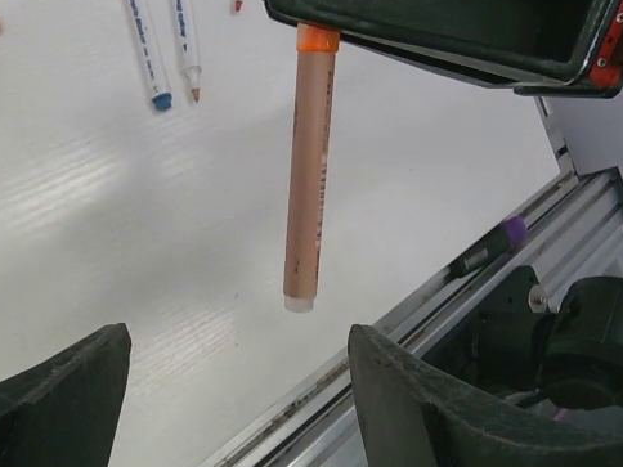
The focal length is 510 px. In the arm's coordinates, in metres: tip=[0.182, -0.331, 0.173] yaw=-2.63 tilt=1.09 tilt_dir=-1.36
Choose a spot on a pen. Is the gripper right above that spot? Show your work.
Pen: at (305, 182)
Spot straight below the gripper: (108, 337)
Gap right in the picture ≈ 0.016 m
Gap up in the picture ≈ 0.045 m
Picture right, in the arm's axes = (cos(yaw), sin(yaw)) = (cos(-2.63), sin(-2.63)) = (-0.872, -0.490)
Picture up, in the arm's axes = (-sin(yaw), cos(yaw)) = (0.490, -0.872)
Move = gap right · picture right + gap up · picture up = 0.016 · (-0.872, -0.490) + 0.045 · (0.490, -0.872) = (0.008, -0.047) m
New position = tip + move = (0.182, -0.331) + (0.008, -0.047) = (0.190, -0.378) m
Distance to move = √(0.008² + (-0.047)²) = 0.048 m
Lined up (within 0.02 m)? 0.048 ≥ 0.02, so no
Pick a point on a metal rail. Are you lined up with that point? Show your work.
Metal rail: at (322, 449)
Spot straight below the gripper: (108, 337)
Gap right in the picture ≈ 0.156 m
Gap up in the picture ≈ -0.080 m
Picture right, in the arm's axes = (cos(yaw), sin(yaw)) = (cos(-2.63), sin(-2.63)) = (-0.872, -0.490)
Picture up, in the arm's axes = (-sin(yaw), cos(yaw)) = (0.490, -0.872)
Move = gap right · picture right + gap up · picture up = 0.156 · (-0.872, -0.490) + (-0.080) · (0.490, -0.872) = (-0.175, -0.007) m
New position = tip + move = (0.182, -0.331) + (-0.175, -0.007) = (0.007, -0.338) m
Distance to move = √((-0.175)² + (-0.007)²) = 0.175 m
Lined up (within 0.02 m)? 0.175 ≥ 0.02, so no
